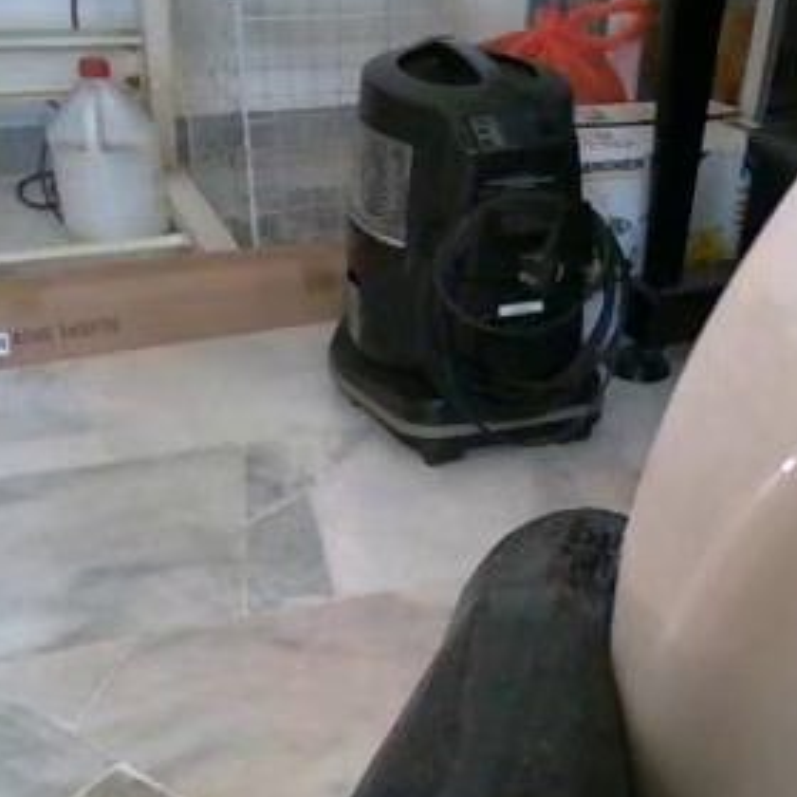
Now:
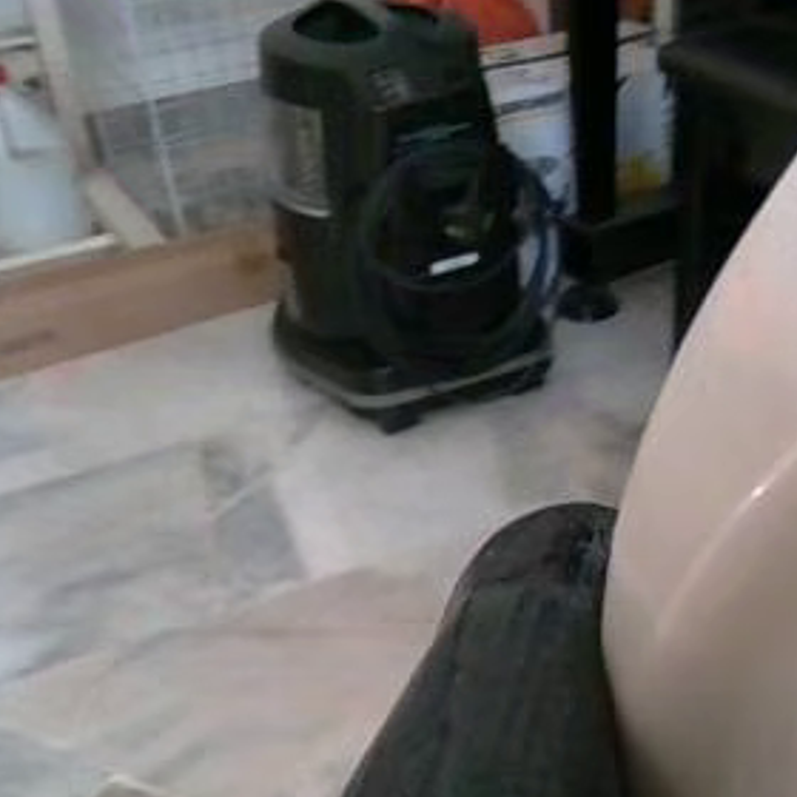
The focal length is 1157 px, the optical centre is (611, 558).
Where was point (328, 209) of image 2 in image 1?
[406, 240]
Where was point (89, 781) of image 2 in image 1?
[94, 766]
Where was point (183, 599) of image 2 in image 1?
[210, 598]
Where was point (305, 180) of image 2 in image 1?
[387, 209]
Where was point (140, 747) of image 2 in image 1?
[150, 739]
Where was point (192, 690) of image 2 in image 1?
[207, 689]
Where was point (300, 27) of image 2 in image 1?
[404, 64]
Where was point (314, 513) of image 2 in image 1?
[349, 532]
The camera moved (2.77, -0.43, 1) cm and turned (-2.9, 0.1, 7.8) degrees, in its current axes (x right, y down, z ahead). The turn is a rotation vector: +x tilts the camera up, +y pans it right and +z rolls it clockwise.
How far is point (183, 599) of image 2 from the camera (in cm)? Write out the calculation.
In image 1: (210, 598)
Lens distortion: small
Without the rotation = (210, 598) rotated by (2.9, -0.1, -7.8) degrees = (214, 594)
Parallax in x = 214 - 183 = 31 px
Pixels from centre = 214 - 611 = -397 px
Depth = (focal length × move right - pixels from centre × move ahead) / parallax = (1157 × 2.77 - (-397) × 1) / 31 = (3204.89 - (-397)) / 31 = 3601.89 / 31 = 116.2 cm
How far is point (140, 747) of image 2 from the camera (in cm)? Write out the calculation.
In image 1: (150, 739)
Lens distortion: small
Without the rotation = (150, 739) rotated by (2.9, -0.1, -7.8) degrees = (176, 740)
Parallax in x = 176 - 140 = 36 px
Pixels from centre = 176 - 611 = -435 px
Depth = (focal length × move right - pixels from centre × move ahead) / parallax = (1157 × 2.77 - (-435) × 1) / 36 = (3204.89 - (-435)) / 36 = 3639.89 / 36 = 101.1 cm
